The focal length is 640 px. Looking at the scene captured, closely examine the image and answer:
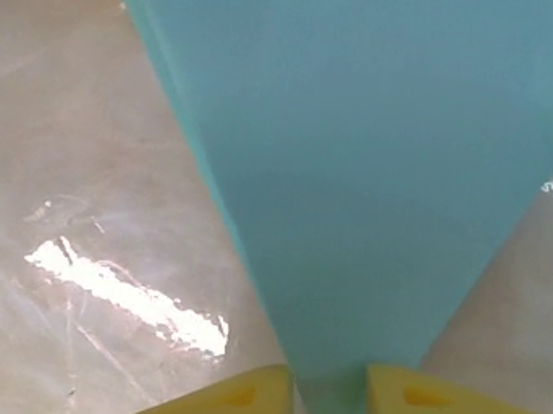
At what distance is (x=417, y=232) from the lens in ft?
0.328

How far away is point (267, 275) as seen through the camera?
0.353 feet

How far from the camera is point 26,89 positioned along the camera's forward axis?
109mm

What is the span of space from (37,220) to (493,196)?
0.251 ft

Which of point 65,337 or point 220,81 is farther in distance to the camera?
point 65,337

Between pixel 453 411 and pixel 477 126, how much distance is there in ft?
0.137

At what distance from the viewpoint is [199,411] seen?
78 mm

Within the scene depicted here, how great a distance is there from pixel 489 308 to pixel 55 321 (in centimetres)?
7.4

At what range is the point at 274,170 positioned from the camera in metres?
0.101

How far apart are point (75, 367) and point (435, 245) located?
0.219 ft

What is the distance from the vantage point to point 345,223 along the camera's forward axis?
0.101 meters

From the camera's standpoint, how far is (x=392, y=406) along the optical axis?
7.7 cm

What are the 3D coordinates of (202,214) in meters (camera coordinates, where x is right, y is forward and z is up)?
(-0.012, 0.108, -0.001)

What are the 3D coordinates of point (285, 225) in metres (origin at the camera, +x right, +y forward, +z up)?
(0.002, 0.104, -0.003)

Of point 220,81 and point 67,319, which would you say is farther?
point 67,319

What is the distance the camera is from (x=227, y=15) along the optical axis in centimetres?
8.8

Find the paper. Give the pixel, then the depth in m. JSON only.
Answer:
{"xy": [375, 83], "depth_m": 0.093}
